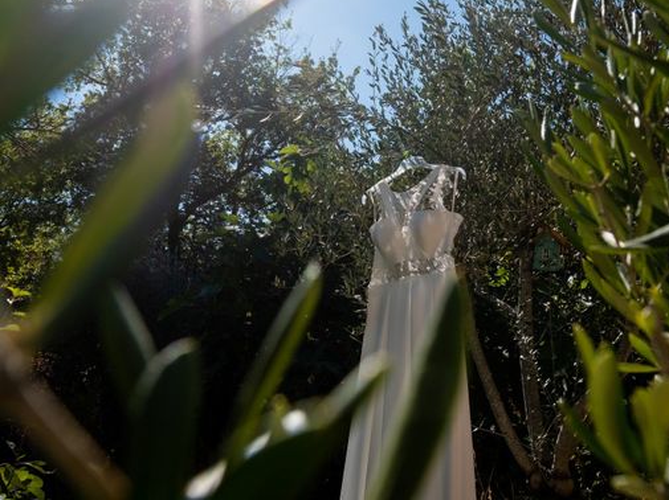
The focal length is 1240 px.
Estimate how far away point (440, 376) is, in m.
1.903
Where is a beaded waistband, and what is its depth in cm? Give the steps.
Pixel: (412, 269)
Edges: (371, 278), (452, 259)
Span in pixels = sqrt((452 - 371)^2 + (278 - 259)^2) = 83 px
Actual span ≈ 33.3 cm
Depth = focal length * actual span / span in pixels = 1240 * 33.3 / 83 = 497.5 cm
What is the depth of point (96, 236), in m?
1.902
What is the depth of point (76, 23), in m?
1.909
